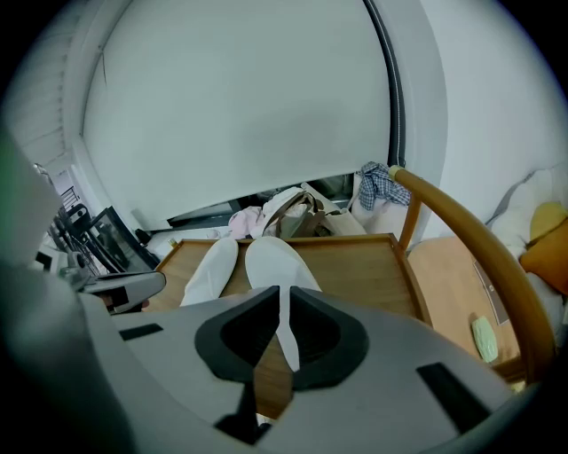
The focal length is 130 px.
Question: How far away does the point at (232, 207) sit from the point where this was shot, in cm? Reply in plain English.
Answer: In this image, the depth of the point at (232, 207) is roughly 80.7 centimeters.

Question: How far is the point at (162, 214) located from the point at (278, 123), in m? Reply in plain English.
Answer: Measured point to point, the point at (162, 214) and the point at (278, 123) are 1.148 meters apart.

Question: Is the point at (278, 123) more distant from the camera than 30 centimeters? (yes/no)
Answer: Yes.

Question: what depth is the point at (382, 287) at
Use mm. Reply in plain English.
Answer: From where the picture was taken, the point at (382, 287) is about 169 millimeters away.

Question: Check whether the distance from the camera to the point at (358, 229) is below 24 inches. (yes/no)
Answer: Yes.

